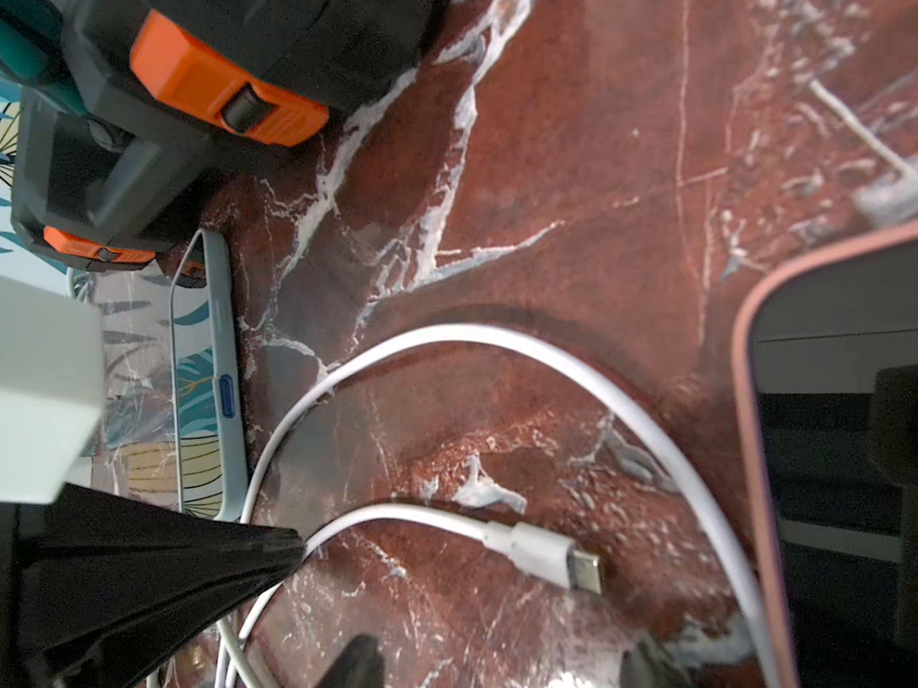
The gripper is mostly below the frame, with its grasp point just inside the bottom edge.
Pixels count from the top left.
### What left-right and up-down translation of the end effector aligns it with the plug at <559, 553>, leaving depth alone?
right 0.5 inches, then up 0.3 inches

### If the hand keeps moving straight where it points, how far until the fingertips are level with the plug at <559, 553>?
0.8 inches

